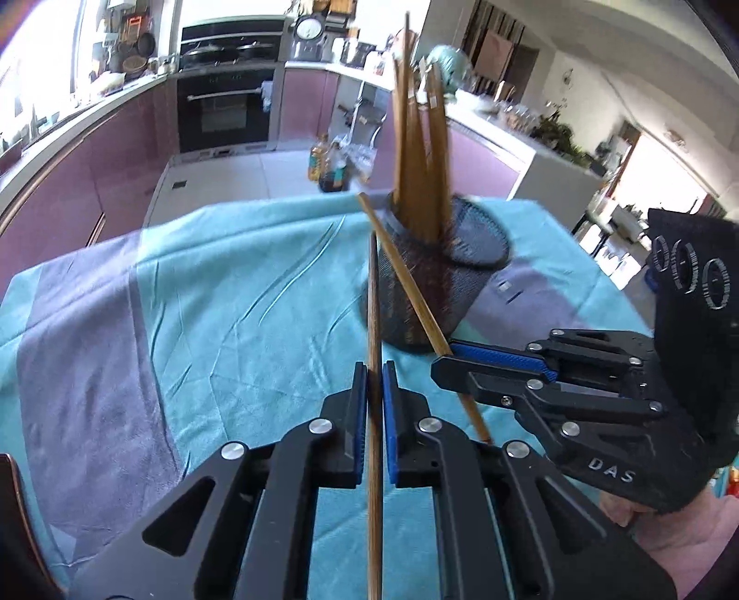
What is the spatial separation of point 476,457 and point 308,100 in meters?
2.397

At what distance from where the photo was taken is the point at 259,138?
73.91 inches

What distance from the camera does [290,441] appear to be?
72mm

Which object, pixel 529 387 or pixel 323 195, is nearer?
pixel 529 387

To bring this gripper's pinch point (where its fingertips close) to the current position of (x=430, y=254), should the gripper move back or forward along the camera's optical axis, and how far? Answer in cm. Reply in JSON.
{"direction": "forward", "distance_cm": 2.3}

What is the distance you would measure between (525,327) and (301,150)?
2.372 meters

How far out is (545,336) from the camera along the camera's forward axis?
0.259 metres

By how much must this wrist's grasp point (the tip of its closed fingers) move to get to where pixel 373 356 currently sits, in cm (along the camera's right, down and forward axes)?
(0.1, -0.8, -0.1)

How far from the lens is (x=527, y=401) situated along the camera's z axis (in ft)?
0.317

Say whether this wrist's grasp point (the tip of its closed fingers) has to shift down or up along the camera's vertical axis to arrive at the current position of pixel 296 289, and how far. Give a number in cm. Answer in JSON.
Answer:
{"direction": "up", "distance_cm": 4.2}

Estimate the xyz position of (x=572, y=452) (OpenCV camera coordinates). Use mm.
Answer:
(68, 53, 69)

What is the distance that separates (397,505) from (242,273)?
207 mm

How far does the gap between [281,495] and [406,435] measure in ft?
0.133

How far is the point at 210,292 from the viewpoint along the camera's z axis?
199mm

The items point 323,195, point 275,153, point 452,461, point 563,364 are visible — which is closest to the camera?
point 452,461

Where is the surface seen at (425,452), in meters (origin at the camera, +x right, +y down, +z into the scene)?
(0.015, 0.044, 0.072)

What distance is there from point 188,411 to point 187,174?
214.0 centimetres

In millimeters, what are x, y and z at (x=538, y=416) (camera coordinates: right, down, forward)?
(63, 45, 89)

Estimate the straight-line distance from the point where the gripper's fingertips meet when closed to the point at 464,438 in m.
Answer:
0.065

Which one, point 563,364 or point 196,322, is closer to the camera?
point 563,364

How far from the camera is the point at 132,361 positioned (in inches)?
5.66

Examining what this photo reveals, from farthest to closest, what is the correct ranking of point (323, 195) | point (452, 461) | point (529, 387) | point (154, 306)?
1. point (323, 195)
2. point (154, 306)
3. point (529, 387)
4. point (452, 461)

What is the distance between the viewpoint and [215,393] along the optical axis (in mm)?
155

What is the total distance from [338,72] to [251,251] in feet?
6.479

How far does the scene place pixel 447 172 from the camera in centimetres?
17.8

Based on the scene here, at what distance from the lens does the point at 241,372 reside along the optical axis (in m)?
0.170

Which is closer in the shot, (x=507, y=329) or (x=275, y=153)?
(x=507, y=329)
